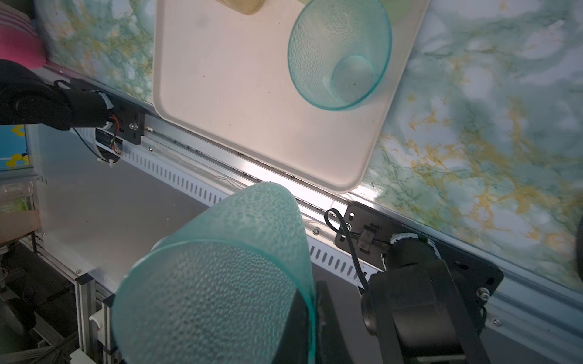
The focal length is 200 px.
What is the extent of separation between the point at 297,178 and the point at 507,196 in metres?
0.25

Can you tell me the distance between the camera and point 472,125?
0.758 feet

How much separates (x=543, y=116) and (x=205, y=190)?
1.534ft

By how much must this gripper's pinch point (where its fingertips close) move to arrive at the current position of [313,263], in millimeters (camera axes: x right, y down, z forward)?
(11, 81, 236)

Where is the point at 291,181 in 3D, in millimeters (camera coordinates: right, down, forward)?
(-23, 7, 311)

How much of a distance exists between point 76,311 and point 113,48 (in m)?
0.69

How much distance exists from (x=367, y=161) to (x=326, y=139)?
0.06m

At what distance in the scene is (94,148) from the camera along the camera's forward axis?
450 mm

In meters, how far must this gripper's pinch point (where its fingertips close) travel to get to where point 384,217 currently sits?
0.21

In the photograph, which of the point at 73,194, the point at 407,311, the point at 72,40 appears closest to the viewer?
the point at 407,311

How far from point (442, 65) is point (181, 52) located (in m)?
0.38

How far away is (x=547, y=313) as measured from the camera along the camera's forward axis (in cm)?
24.4

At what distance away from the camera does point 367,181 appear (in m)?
0.28

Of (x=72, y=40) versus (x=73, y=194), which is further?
(x=73, y=194)

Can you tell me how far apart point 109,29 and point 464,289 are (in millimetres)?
684

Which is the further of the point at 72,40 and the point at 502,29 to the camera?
the point at 72,40

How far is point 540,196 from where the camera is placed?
0.22 m

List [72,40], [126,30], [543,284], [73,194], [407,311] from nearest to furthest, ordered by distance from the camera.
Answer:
1. [407,311]
2. [543,284]
3. [126,30]
4. [72,40]
5. [73,194]

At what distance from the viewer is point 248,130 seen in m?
0.32

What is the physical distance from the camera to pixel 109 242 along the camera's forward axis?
50.2 cm

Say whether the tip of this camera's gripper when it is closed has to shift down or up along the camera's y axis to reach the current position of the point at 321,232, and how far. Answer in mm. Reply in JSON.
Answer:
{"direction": "down", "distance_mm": 29}

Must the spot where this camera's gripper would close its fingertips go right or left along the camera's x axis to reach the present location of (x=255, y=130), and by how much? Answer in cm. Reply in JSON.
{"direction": "left", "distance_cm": 7.9}

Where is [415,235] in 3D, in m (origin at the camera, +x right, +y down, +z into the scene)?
(0.141, 0.072, 0.267)

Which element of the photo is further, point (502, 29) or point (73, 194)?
point (73, 194)

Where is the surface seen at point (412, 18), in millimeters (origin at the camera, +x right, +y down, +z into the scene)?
(115, -164, 226)

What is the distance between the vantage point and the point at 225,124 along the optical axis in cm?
33.0

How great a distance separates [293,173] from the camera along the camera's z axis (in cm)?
30.5
